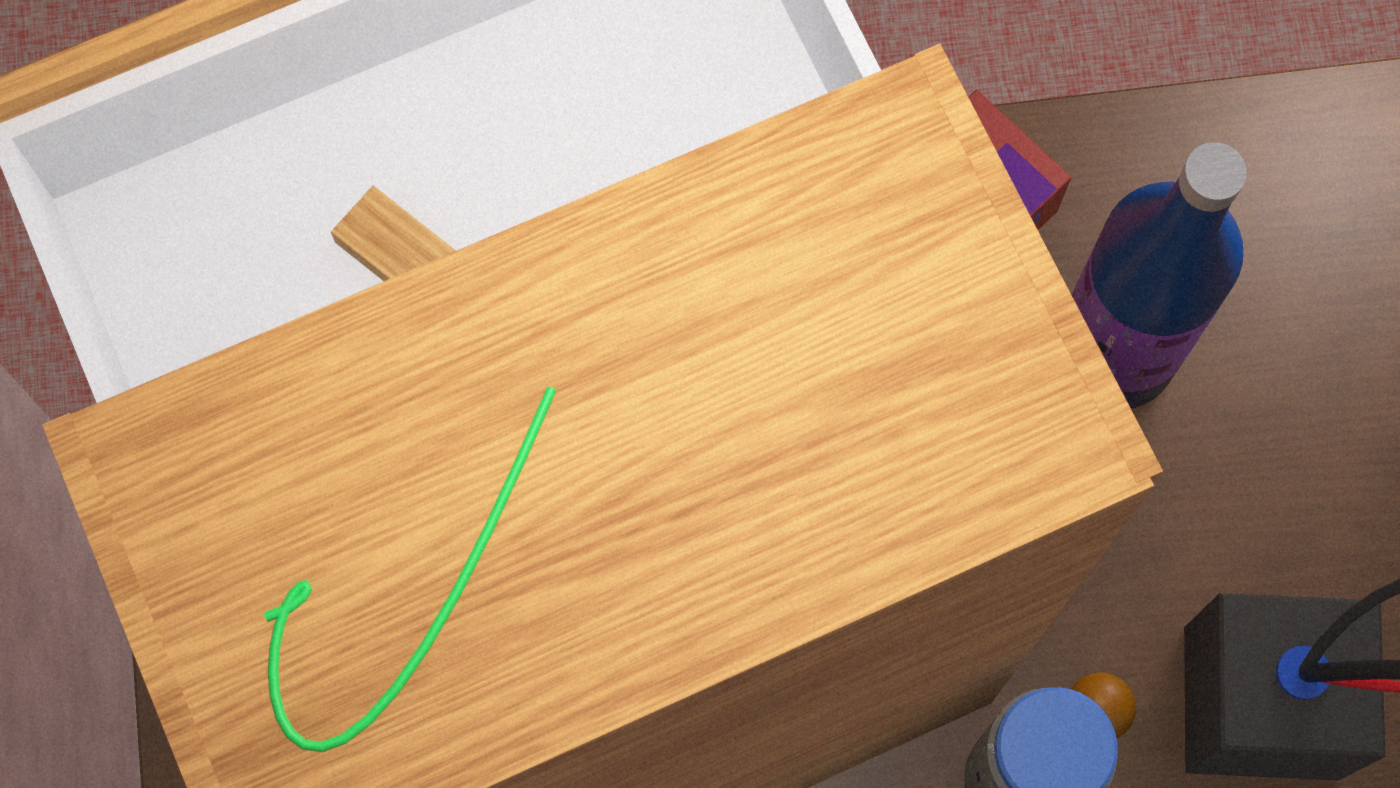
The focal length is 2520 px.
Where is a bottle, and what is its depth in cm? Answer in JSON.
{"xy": [1163, 271], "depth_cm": 131.0}
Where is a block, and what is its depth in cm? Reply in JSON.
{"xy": [386, 237], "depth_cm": 107.1}
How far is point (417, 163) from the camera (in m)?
1.096
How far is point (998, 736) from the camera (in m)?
1.319
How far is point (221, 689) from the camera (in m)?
0.931
